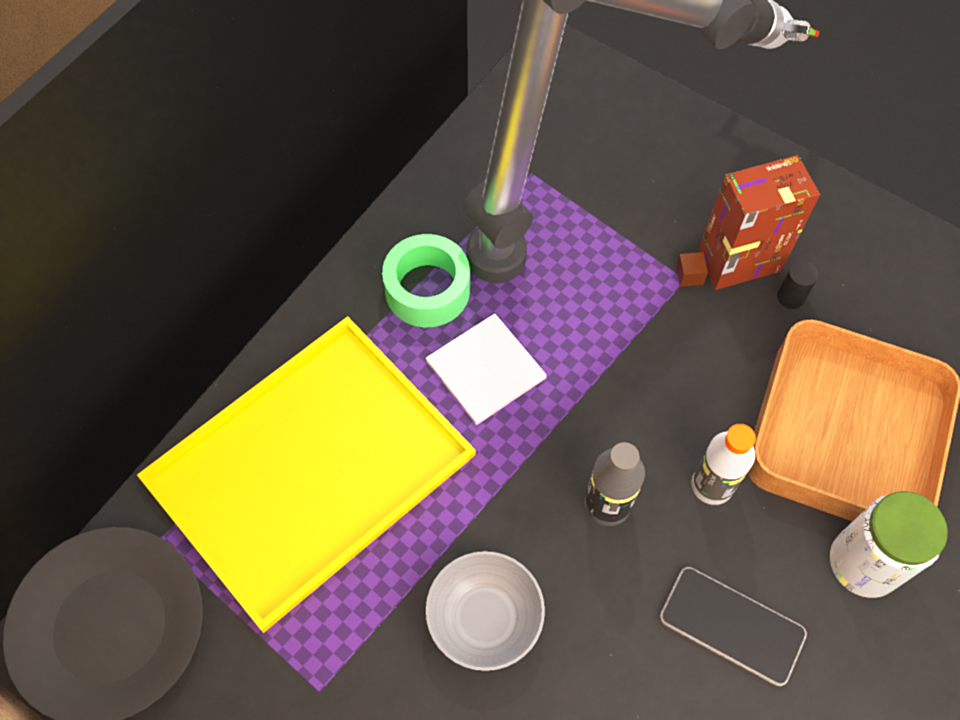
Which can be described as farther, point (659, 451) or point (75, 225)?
point (659, 451)

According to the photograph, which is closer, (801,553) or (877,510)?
(877,510)

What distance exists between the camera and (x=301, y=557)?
122.7 centimetres

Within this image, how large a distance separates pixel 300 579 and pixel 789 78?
1688 mm

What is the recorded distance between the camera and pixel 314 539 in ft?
4.058

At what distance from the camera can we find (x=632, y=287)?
139.1 cm

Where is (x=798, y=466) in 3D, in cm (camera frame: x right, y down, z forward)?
(38.3, 12.8, 128.0)

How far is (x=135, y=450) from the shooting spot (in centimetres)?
156.2

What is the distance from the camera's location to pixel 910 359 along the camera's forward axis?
1309 mm

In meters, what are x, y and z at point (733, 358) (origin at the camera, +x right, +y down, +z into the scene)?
(0.321, -0.002, 1.346)

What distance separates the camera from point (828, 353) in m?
1.347

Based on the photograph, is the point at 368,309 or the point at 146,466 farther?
the point at 368,309

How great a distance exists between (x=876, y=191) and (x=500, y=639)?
80.1 cm

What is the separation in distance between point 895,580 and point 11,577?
113.3cm

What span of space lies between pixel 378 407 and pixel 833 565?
22.28 inches

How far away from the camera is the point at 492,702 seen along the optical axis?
3.809 feet

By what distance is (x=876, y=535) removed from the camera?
1.099m
